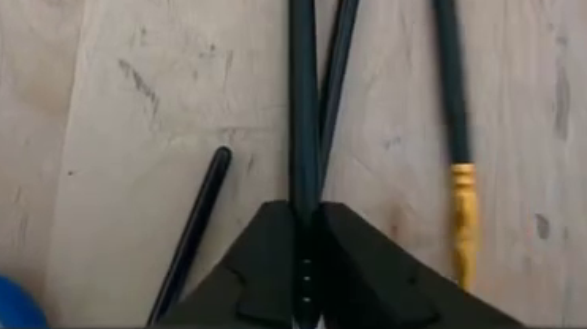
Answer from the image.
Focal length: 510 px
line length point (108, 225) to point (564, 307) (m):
0.088
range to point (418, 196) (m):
0.103
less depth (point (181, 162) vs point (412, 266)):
point (412, 266)
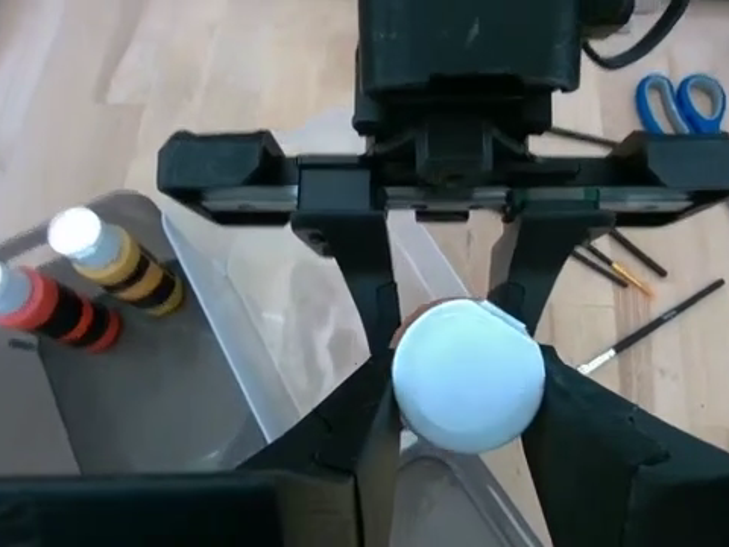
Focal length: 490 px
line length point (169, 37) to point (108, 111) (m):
0.089
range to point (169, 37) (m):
0.459
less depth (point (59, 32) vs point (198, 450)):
point (198, 450)
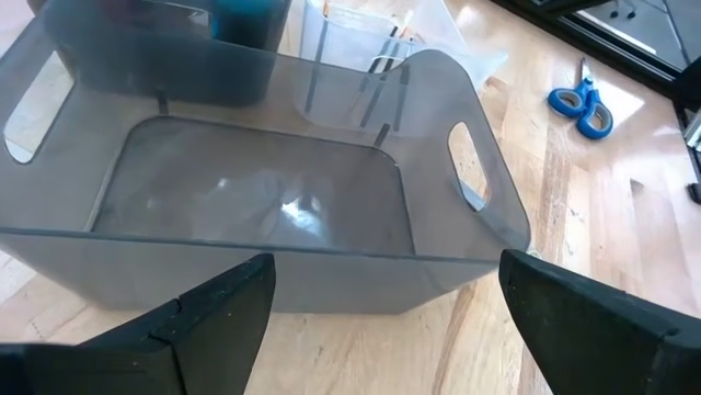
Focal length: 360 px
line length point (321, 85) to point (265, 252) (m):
0.147
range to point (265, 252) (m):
0.113
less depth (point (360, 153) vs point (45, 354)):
point (45, 354)
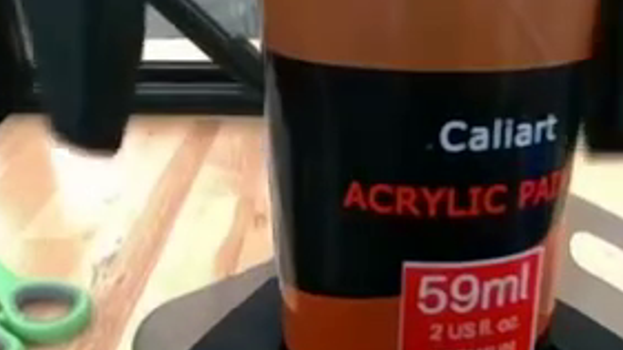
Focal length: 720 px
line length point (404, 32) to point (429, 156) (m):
0.012
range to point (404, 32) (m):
0.062
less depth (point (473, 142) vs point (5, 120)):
point (473, 142)
